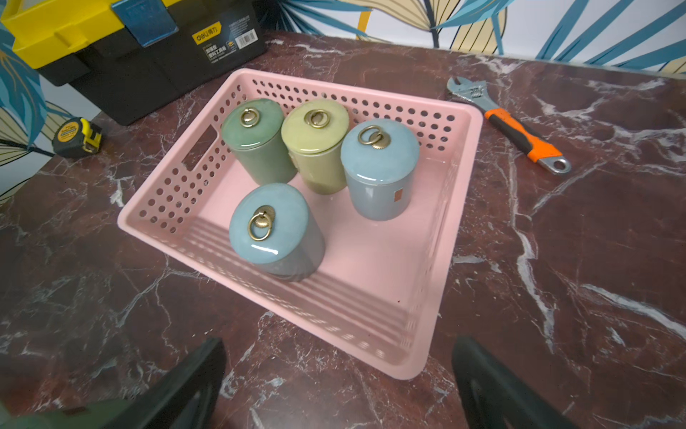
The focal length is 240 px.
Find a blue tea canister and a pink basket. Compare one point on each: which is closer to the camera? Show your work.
Blue tea canister: at (379, 151), depth ≈ 23.7 cm
Pink basket: at (368, 302), depth ≈ 26.7 cm
Comparison: 23.7 < 26.7
Answer: blue tea canister
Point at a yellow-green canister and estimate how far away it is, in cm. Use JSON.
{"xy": [315, 126], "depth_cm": 25.9}
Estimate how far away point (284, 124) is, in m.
0.285
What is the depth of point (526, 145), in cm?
30.9
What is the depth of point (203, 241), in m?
0.336
